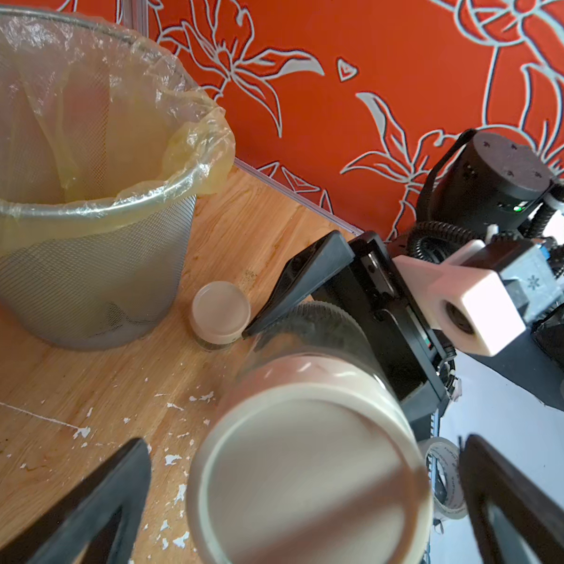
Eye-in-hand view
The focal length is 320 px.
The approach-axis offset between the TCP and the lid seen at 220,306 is 31 cm.
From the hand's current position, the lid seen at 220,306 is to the left.
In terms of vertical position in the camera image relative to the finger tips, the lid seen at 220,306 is further up.
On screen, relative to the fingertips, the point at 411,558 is lower.
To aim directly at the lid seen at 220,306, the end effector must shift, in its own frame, down.
